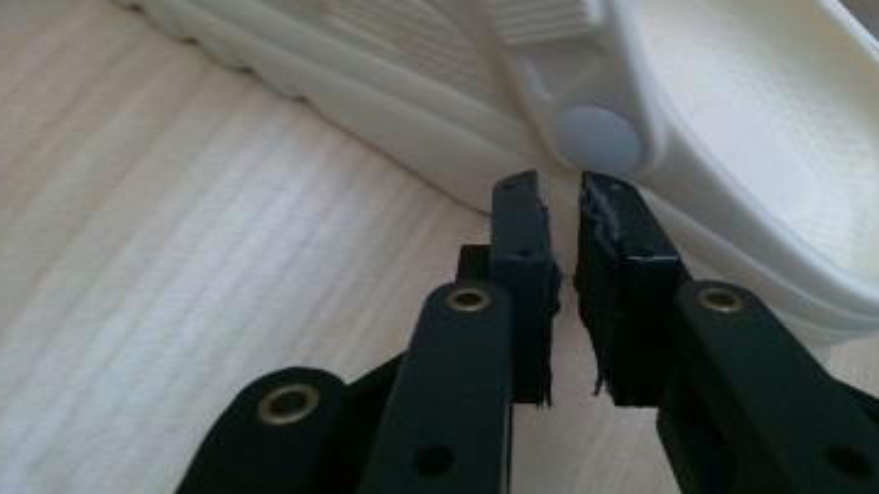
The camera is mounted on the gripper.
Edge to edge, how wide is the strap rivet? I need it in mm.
Approximately 13 mm
